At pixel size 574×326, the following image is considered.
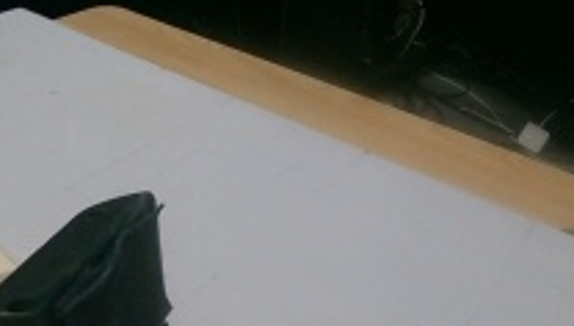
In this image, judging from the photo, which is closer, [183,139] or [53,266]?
[53,266]

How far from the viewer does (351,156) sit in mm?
407

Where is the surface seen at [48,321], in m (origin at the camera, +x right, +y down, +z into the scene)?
(-0.026, 0.017, 0.066)

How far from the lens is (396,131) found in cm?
46.9

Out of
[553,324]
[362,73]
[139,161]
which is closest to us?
[553,324]

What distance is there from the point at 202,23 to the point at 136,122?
3.992ft

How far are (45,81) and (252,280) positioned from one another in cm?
27.4

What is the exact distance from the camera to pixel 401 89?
6.231 ft

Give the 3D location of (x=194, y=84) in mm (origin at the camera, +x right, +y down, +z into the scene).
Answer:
(-72, -61, 489)

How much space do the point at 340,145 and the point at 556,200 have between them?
153mm

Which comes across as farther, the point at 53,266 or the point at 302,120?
the point at 302,120

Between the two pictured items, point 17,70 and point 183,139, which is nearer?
point 183,139

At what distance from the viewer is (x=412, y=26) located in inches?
72.47

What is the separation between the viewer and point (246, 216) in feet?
1.158

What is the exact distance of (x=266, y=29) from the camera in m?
1.689

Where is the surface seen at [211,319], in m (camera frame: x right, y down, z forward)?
(-0.036, 0.075, 0.288)

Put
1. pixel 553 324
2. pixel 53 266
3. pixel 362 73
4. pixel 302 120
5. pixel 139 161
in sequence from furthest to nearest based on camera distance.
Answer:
pixel 362 73, pixel 302 120, pixel 139 161, pixel 553 324, pixel 53 266

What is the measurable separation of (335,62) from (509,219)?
135.8 centimetres

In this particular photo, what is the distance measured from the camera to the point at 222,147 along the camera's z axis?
0.414 meters

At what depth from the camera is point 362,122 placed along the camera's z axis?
478 millimetres

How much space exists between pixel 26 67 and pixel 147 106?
4.68 inches

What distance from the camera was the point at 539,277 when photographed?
311mm

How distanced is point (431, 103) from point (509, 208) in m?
1.563
